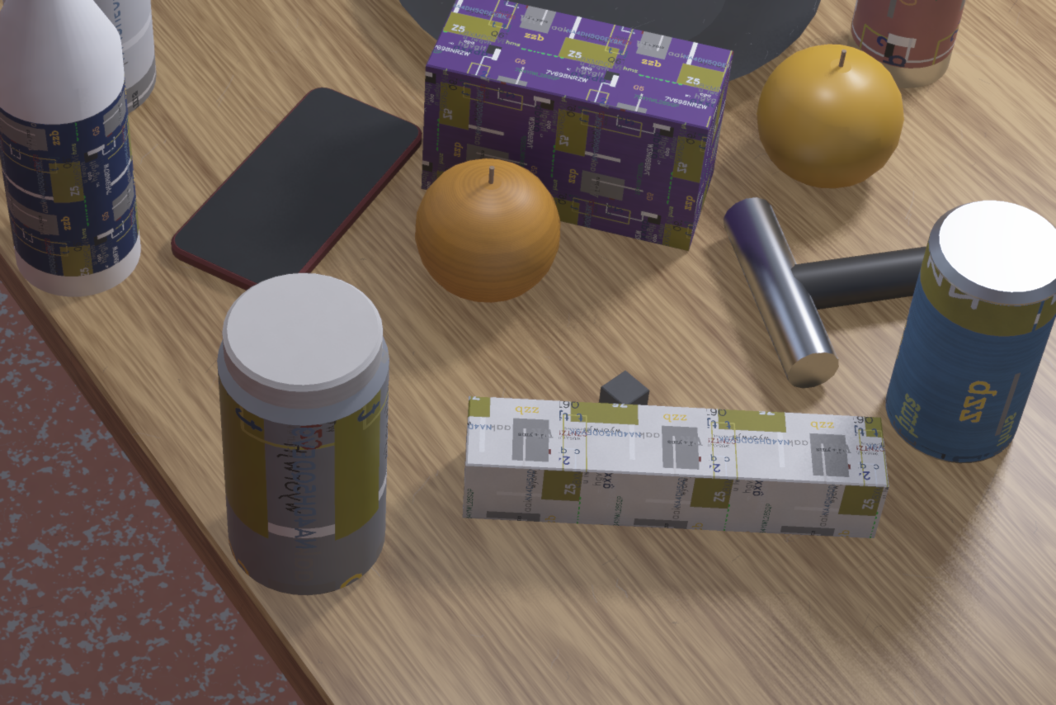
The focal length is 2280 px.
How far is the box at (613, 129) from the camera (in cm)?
118.6
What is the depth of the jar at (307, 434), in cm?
98.1
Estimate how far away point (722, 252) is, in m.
1.205
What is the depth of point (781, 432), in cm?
107.1
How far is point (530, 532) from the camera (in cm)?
107.4
